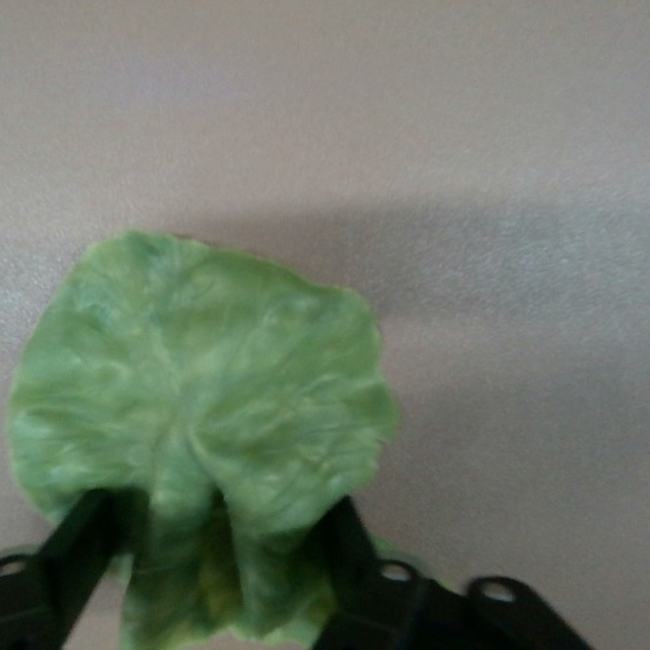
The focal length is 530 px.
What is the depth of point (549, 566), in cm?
15.3
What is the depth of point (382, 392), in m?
0.126
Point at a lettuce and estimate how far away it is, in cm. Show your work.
Pixel: (202, 379)
Edge pixels: (12, 391), (333, 502)
Size in the image = √((333 - 12)² + (502 - 391)²) = 340 px
Actual size ≈ 8.4 cm
Depth = focal length · actual size / size in the image = 530 · 8.4 / 340 = 13.1 cm
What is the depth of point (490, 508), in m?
0.150
